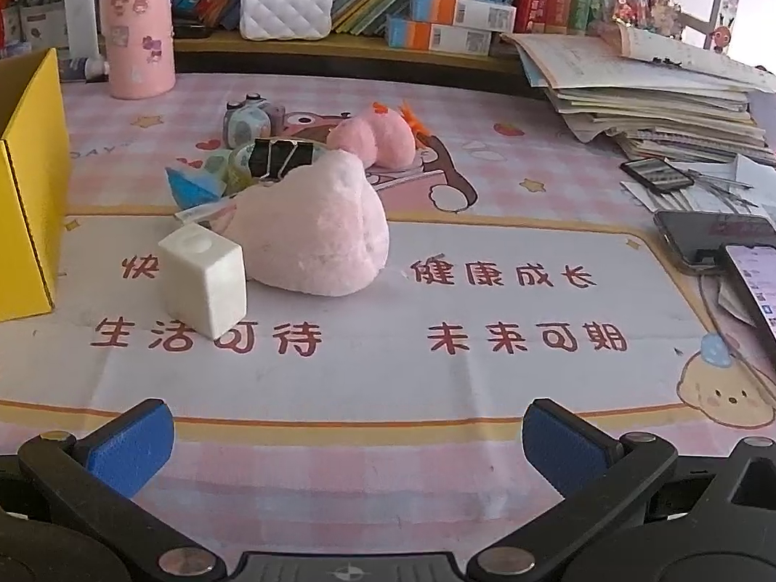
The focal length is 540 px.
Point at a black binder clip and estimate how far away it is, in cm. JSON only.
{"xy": [282, 156], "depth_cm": 36.4}
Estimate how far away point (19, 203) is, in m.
0.263
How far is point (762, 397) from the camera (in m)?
0.289
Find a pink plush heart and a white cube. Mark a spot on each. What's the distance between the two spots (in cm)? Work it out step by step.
Pink plush heart: pixel (318, 236), depth ≈ 30.2 cm
White cube: pixel (203, 280), depth ≈ 28.0 cm
Difference in the image plane ≈ 6.4 cm
Depth difference = 30.2 − 28.0 = 2.2 cm
Distance = √(difference in the image plane² + depth difference²) = √(6.4² + 2.2²) = 6.8 cm
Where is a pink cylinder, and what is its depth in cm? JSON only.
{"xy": [136, 33], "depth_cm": 56.4}
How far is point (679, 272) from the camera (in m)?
0.398
